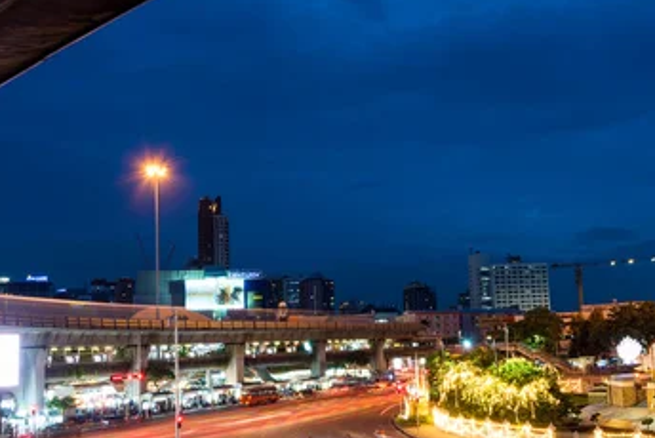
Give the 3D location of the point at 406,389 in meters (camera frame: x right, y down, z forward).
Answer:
(7.65, 16.40, 73.90)

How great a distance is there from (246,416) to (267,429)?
503 inches

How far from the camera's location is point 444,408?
56.7 meters

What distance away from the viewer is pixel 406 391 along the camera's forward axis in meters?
75.1

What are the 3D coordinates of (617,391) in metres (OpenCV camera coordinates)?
(22.10, 13.10, 57.34)

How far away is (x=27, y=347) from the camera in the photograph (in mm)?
69934

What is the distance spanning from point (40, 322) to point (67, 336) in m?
4.39

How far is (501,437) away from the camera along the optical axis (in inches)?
1798

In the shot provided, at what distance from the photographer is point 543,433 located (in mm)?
42104

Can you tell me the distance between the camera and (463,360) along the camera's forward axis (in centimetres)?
5978

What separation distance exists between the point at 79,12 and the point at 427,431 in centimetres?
4985

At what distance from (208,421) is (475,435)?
27.8m

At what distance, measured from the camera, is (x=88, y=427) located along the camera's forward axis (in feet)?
224

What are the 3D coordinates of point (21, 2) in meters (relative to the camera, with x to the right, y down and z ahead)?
(-3.02, -2.14, 8.06)

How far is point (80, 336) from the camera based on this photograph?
251ft

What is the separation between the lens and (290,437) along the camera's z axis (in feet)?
178

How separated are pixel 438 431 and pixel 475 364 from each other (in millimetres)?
5790
